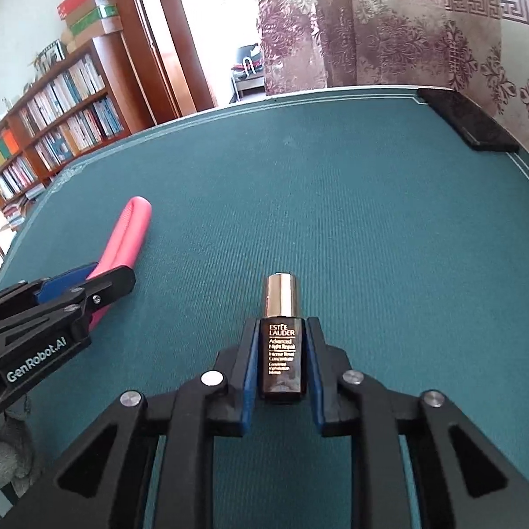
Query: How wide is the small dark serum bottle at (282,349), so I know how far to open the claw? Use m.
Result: 0.017 m
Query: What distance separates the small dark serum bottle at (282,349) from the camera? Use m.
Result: 0.096 m
